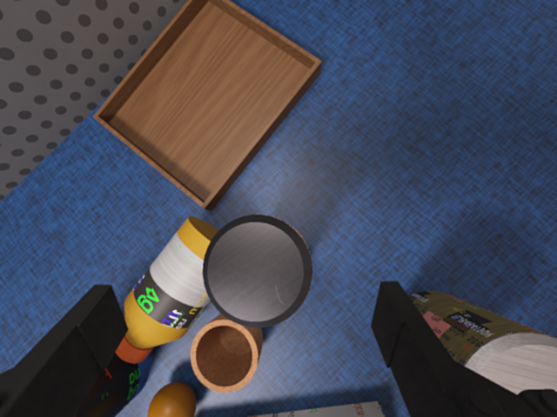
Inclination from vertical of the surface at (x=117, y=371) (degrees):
0°
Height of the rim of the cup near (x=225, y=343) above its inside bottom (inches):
1.8 inches
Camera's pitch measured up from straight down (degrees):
8°
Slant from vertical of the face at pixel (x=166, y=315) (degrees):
63°
